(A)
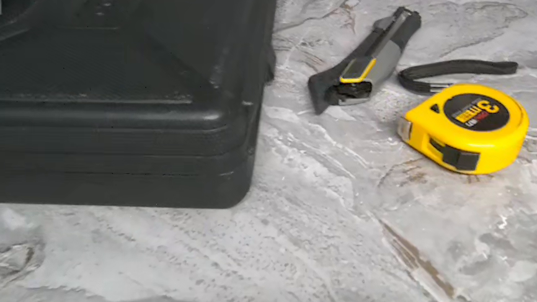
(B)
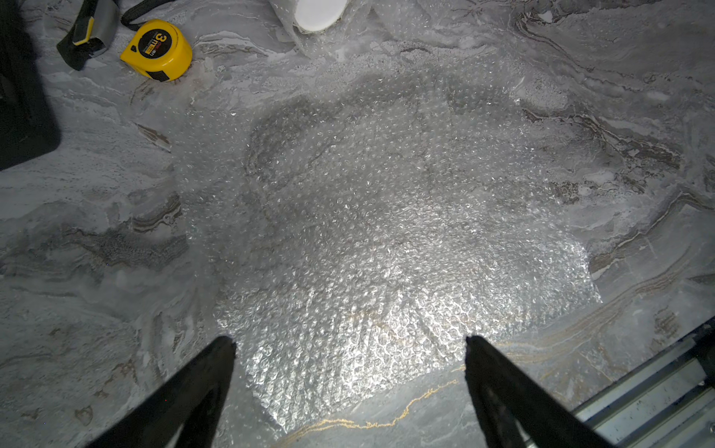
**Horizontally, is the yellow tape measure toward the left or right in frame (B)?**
left

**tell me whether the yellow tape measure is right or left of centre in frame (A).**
right

